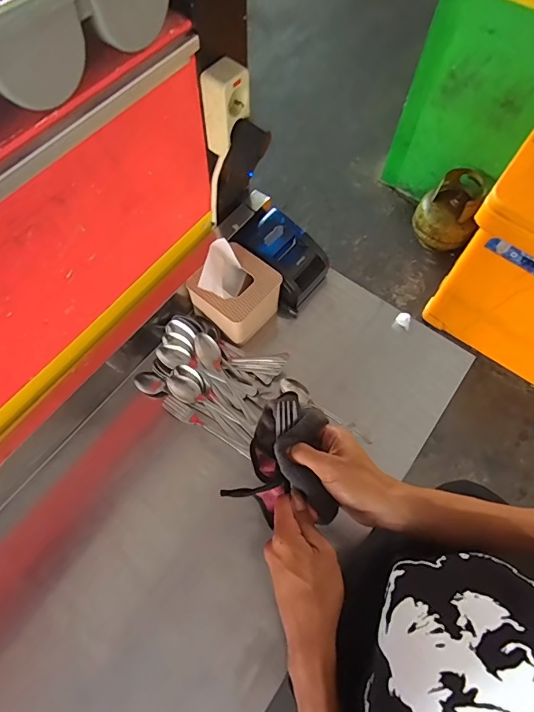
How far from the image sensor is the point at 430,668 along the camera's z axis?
0.839 feet

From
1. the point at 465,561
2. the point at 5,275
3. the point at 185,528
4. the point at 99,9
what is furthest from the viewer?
the point at 185,528

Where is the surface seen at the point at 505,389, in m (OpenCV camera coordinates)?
(0.960, 0.136, 1.687)

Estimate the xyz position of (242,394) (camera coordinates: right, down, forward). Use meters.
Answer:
(-0.041, 0.066, 0.713)

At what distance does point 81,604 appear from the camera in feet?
2.009

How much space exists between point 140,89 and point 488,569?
59.9 cm

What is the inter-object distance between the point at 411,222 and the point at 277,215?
1.396 m

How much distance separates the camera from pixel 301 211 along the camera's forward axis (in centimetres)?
200.6

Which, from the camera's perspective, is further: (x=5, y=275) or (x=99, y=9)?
(x=5, y=275)

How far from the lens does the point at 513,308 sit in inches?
58.07

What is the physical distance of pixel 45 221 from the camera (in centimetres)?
47.3

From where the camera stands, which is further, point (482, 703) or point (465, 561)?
point (465, 561)

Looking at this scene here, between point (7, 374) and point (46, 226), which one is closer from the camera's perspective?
point (46, 226)

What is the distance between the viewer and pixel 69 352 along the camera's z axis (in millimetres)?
634

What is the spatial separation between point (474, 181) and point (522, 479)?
124.5cm

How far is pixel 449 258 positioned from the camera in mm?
1937

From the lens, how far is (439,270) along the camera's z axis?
6.267 ft

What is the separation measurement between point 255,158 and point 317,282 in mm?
274

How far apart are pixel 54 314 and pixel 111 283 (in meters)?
0.098

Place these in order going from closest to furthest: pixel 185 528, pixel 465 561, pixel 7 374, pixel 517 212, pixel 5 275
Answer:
1. pixel 465 561
2. pixel 5 275
3. pixel 7 374
4. pixel 185 528
5. pixel 517 212

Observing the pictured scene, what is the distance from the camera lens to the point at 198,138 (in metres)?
0.615

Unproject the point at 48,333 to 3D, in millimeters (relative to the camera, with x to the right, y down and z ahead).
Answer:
(-303, -31, 582)

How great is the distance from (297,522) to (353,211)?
188.0 cm
